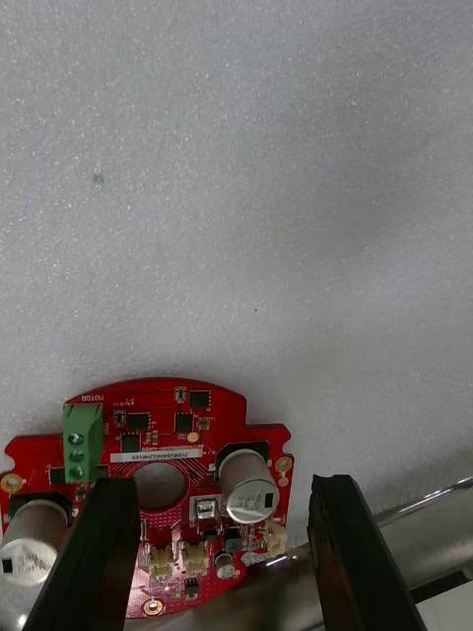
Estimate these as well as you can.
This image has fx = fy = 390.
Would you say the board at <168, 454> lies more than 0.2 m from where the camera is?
No
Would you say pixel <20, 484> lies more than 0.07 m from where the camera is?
Yes
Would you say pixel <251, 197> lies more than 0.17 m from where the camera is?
No
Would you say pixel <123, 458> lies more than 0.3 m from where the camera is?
No
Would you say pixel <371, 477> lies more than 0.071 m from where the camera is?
Yes
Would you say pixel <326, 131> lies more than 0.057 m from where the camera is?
Yes
